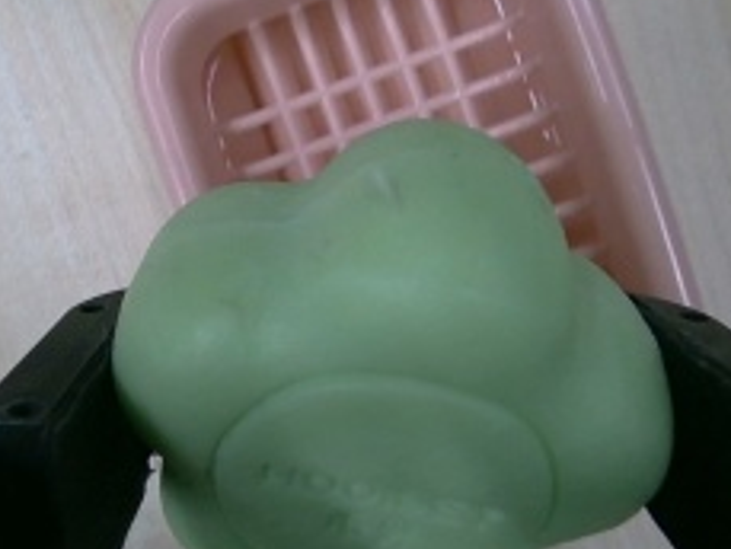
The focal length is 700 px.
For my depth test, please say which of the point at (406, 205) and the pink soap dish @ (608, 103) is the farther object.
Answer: the pink soap dish @ (608, 103)
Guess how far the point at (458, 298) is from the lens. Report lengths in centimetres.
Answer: about 6.2 cm
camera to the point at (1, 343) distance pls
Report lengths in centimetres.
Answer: about 16.1 cm
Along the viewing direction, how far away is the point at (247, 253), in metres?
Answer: about 0.069 m
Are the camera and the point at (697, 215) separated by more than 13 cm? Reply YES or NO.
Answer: YES
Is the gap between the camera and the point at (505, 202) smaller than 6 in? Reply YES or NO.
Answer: YES
